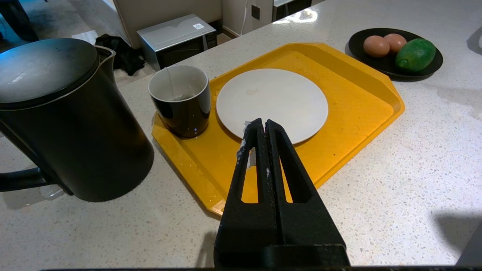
**Question:** Is the mug a place that the kettle reaches by moving closer to the camera or farther from the camera?
**Answer:** farther

**Question:** In camera terms, the target is the yellow tray near [365, 102]: what left/right, up/down and forward/back move should the kettle near [69, 123] make to get there? [metres]
**Answer:** right: 0.423 m, up: 0.054 m, forward: 0.225 m

**Question:** Is the mug too wide for fingers limited to a 0.2 m opening? Yes or no?
**Answer:** no

**Question:** Horizontally in the photo, is the path from the mug to the kettle to the right or to the left?
**Answer:** left

